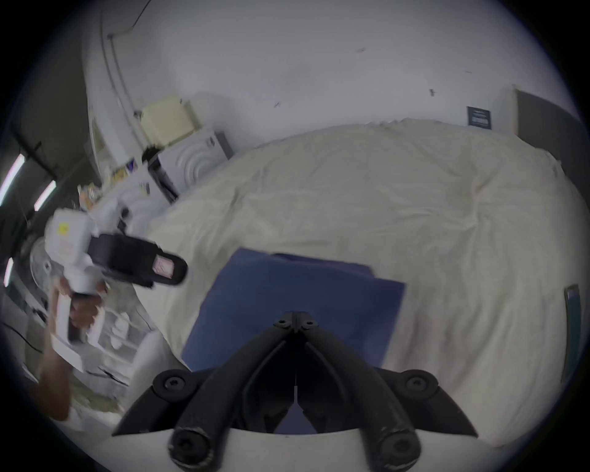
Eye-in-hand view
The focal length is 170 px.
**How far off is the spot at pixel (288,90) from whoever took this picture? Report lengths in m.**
approximately 0.894 metres

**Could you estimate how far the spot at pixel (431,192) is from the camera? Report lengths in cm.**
approximately 25.6 centimetres

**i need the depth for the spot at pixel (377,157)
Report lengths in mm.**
approximately 415 millimetres

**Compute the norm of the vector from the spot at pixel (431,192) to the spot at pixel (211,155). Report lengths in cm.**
approximately 140.0 centimetres

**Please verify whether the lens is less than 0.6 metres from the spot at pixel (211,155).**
no

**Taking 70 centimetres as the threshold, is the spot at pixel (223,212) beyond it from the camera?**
no

